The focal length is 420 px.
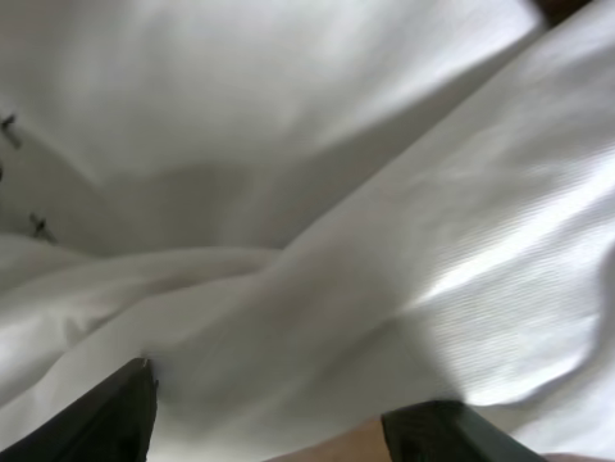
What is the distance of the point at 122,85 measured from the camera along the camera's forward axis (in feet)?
0.370

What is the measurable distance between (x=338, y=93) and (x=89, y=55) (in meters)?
0.071

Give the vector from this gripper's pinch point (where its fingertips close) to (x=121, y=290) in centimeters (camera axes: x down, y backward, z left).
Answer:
(-1.9, -1.2, 4.0)

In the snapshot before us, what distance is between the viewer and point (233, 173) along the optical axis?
0.116 metres

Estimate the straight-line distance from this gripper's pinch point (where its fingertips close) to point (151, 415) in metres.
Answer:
0.027

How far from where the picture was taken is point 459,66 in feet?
0.333

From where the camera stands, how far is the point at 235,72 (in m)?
0.109

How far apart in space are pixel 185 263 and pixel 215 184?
0.081 ft

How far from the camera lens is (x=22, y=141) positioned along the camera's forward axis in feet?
0.382

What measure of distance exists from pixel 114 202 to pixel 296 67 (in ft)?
0.216

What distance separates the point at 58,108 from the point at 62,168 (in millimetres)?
18

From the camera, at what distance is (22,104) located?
11.5 cm

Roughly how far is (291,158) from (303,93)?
0.056 ft

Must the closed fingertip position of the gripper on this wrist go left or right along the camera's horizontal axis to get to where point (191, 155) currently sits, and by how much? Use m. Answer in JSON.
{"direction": "left", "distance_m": 0.024}

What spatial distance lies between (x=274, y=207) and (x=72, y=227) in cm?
6.2

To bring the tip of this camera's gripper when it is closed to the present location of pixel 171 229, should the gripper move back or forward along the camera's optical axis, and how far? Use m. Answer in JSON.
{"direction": "forward", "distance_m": 0.026}

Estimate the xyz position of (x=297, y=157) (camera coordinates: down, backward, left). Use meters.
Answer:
(-0.020, -0.113, 0.003)

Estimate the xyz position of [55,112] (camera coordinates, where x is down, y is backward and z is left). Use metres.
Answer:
(-0.035, -0.116, 0.075)

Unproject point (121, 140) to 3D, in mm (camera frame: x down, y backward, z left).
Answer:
(-26, -117, 55)

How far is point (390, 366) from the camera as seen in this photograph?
0.320ft

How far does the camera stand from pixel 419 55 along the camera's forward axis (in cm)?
10.2

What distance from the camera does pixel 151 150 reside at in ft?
0.382
